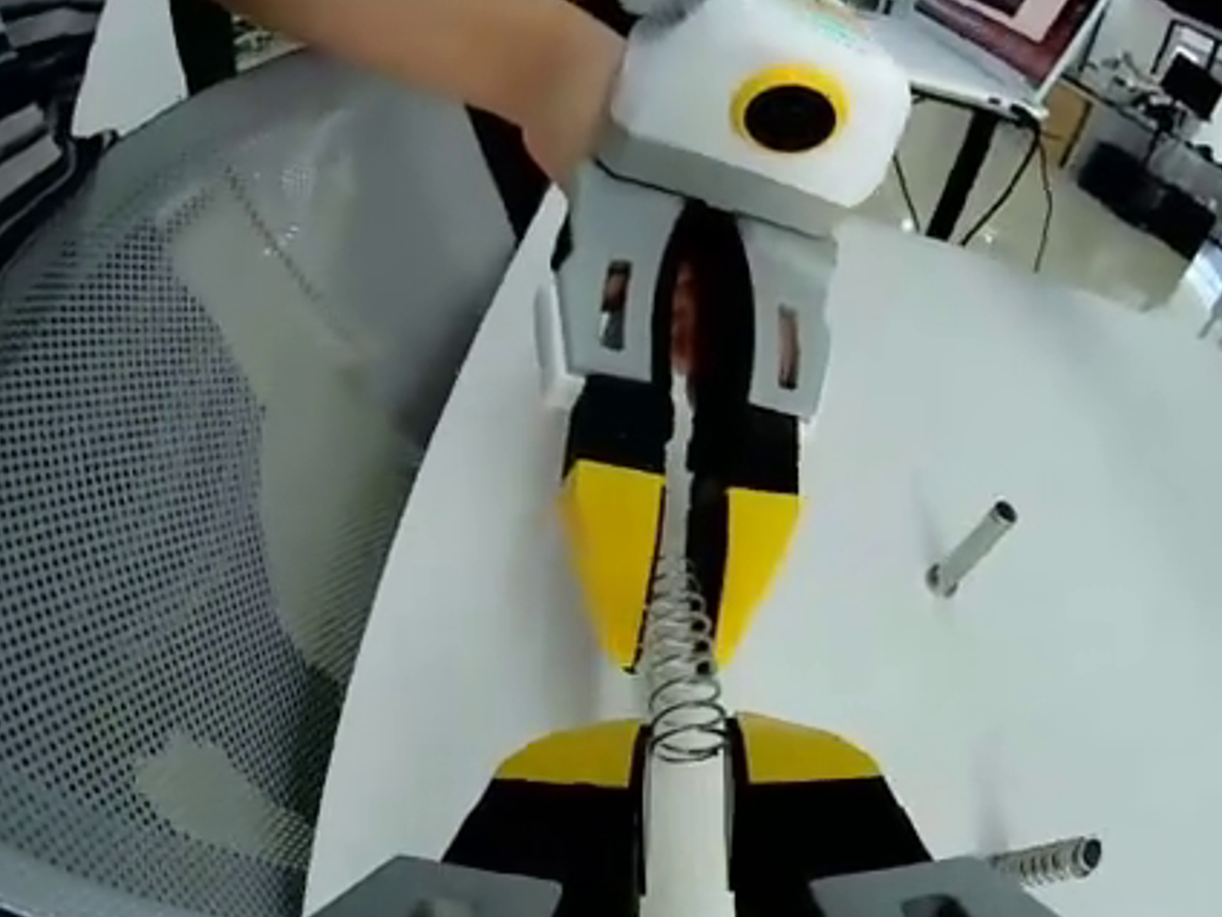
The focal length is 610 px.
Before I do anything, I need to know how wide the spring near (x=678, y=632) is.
16 mm
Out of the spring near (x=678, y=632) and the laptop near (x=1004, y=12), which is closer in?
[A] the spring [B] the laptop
[A]
